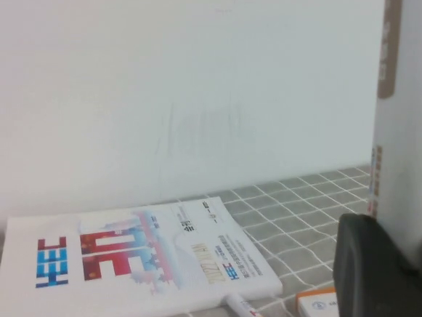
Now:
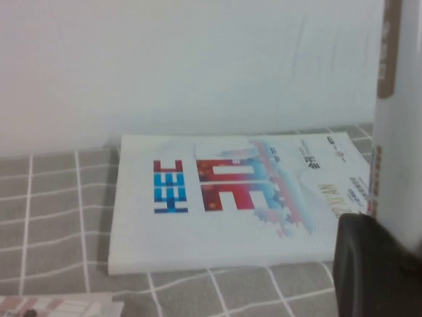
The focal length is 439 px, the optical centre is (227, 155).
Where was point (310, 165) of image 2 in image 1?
[186, 228]
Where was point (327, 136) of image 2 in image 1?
[203, 201]
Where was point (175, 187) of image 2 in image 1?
[57, 262]
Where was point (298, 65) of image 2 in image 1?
[173, 142]
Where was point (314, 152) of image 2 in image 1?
[191, 216]
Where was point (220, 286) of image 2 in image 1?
out of view
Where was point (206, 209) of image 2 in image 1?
[86, 279]
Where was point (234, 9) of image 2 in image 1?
[110, 100]
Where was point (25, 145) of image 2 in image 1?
out of view
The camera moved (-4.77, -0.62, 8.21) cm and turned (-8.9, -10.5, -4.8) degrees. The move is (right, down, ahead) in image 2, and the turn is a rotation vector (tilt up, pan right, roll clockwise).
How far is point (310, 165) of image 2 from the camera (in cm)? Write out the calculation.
Match in image 1: (186, 228)
Lens distortion: small
Corrected for the turn = (186, 228) rotated by (8.9, 10.5, 4.8) degrees = (264, 159)
Parallax in x = 264 - 310 = -46 px
Pixels from centre = 264 - 227 = 37 px
Depth = (focal length * move right - pixels from centre * move ahead) / parallax = (439 * (-4.77) - 37 * 8.21) / (-46) = (-2094.03 - 303.77) / (-46) = -2397.8 / (-46) = 52.1 cm
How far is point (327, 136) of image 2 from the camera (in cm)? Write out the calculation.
Match in image 1: (203, 201)
Lens distortion: small
Corrected for the turn = (203, 201) rotated by (8.9, 10.5, 4.8) degrees = (283, 134)
Parallax in x = 283 - 327 = -44 px
Pixels from centre = 283 - 227 = 56 px
Depth = (focal length * move right - pixels from centre * move ahead) / parallax = (439 * (-4.77) - 56 * 8.21) / (-44) = (-2094.03 - 459.76) / (-44) = -2553.79 / (-44) = 58.0 cm
